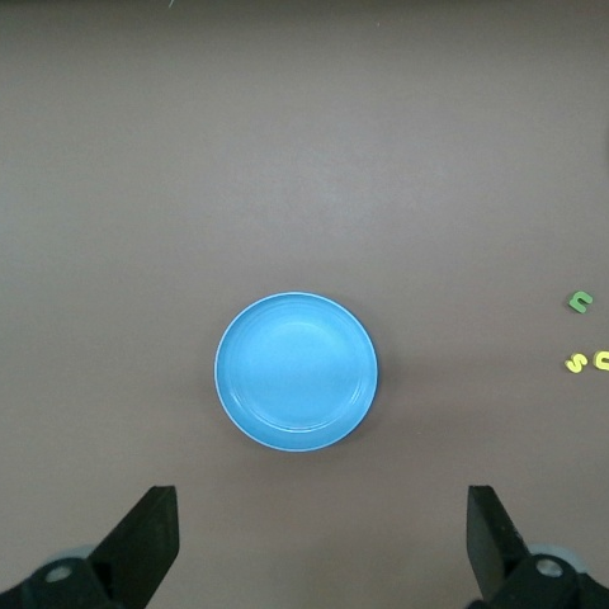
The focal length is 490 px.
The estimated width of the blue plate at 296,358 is 0.197 m.
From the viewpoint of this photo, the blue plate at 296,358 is 0.616 m away.
